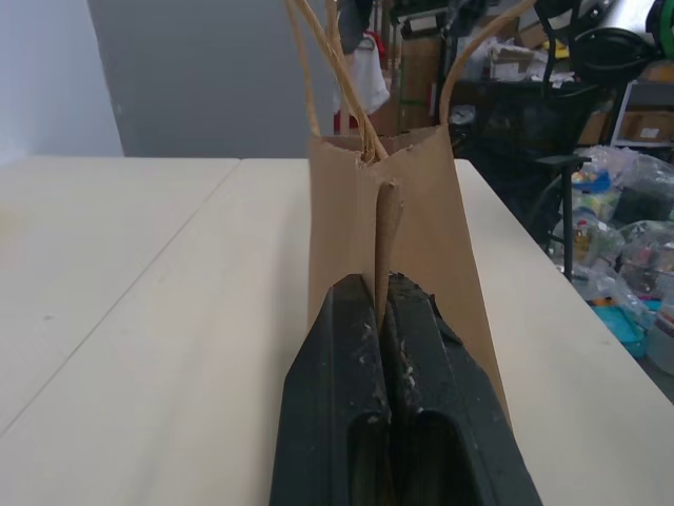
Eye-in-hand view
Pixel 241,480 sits 212 mm from the camera.
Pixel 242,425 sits 242 mm from the camera.
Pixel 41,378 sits 272 mm from the camera.
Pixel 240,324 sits 325 mm from the camera.
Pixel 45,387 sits 265 mm from the camera.
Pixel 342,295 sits 76 mm from the camera.
